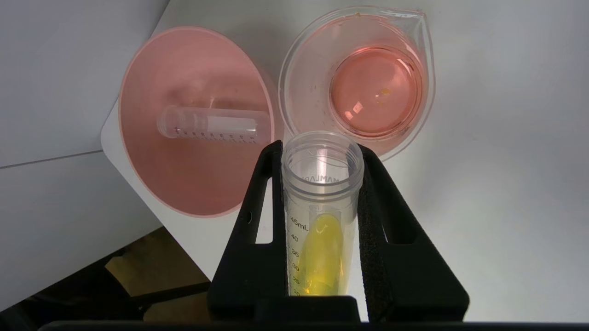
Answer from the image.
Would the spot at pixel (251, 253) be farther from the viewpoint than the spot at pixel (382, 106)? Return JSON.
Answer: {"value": false}
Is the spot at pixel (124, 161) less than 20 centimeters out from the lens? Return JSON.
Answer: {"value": false}
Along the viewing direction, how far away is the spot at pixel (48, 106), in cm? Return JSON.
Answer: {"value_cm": 29.0}
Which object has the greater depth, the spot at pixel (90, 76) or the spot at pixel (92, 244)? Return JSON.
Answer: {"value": "spot at pixel (92, 244)"}
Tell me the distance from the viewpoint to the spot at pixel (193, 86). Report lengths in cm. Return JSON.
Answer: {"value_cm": 28.9}
